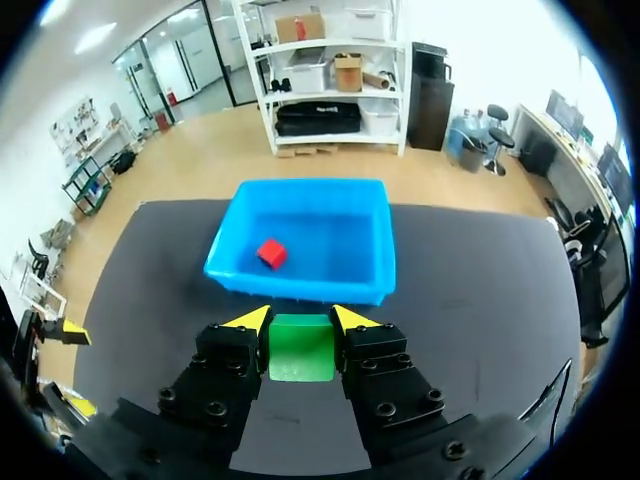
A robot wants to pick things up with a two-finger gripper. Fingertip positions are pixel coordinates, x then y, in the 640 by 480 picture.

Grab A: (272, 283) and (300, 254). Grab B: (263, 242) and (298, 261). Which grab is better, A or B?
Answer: B

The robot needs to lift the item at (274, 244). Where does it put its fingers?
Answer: [[259, 271], [287, 244]]

